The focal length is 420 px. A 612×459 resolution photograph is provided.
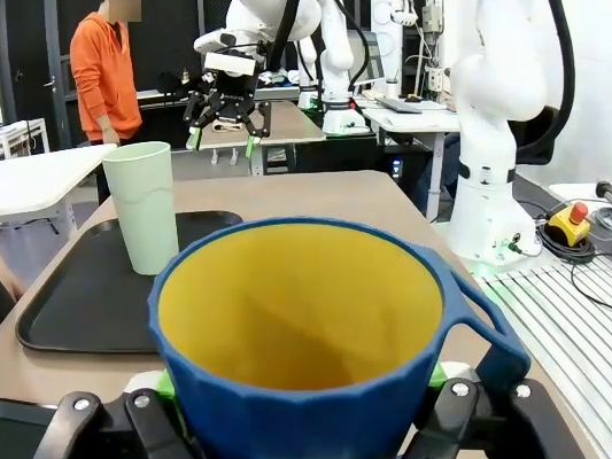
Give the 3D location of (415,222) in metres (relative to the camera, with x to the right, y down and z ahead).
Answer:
(0.176, -0.012, 0.656)

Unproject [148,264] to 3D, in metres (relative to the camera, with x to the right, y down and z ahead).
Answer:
(-0.205, 0.047, 0.516)

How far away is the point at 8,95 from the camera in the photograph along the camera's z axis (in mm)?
4029

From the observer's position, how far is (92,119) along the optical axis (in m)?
1.897

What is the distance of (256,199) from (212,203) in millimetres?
81

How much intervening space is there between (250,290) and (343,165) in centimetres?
178.6

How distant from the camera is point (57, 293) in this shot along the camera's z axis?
0.471 m

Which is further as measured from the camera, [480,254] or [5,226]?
[5,226]

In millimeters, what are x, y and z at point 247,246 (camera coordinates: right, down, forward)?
(-18, 5, 126)

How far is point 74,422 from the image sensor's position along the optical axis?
0.267 ft

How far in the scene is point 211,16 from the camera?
4.160 meters

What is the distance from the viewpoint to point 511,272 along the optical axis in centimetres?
74.6

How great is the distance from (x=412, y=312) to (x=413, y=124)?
1.855 m

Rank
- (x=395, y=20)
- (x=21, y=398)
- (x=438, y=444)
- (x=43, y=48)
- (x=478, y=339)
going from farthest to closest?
(x=43, y=48) > (x=395, y=20) > (x=478, y=339) > (x=21, y=398) > (x=438, y=444)

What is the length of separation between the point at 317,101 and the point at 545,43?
72.38 inches

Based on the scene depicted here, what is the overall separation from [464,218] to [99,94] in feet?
6.121

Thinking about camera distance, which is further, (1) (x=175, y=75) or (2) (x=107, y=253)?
(1) (x=175, y=75)

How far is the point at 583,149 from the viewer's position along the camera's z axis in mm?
2395

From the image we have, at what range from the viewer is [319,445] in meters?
0.077

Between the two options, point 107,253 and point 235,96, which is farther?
point 235,96

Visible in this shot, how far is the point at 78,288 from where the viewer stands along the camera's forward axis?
0.481 m

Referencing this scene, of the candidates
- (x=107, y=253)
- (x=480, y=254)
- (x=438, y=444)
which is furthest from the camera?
(x=480, y=254)

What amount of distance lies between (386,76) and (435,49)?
6.487 ft
